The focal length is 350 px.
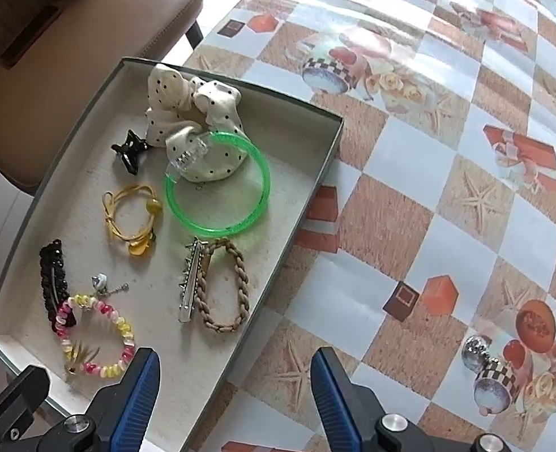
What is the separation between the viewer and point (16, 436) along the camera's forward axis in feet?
0.295

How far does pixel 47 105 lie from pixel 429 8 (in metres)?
0.581

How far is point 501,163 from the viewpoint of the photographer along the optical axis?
27.0 cm

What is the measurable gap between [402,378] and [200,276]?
0.169 metres

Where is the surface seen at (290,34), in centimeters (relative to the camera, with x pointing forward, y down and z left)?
(31.6, -19.5, -1.8)

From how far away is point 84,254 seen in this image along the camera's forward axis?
263 mm

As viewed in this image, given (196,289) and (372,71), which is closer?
(196,289)

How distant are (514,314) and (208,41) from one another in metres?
0.380

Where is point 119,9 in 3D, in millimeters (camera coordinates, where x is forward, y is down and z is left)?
(520, -423, 278)

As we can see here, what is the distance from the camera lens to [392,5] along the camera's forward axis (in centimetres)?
32.2

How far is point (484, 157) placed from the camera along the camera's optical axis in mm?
272

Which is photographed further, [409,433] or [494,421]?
[494,421]

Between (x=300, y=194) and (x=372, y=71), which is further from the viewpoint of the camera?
(x=372, y=71)

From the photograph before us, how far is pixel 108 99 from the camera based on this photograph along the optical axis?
0.935 feet

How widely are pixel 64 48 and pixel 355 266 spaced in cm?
63.3

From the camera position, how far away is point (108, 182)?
0.918ft

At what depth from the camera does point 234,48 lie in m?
0.315

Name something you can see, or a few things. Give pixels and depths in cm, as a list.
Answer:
- table (441, 199): 26.4 cm
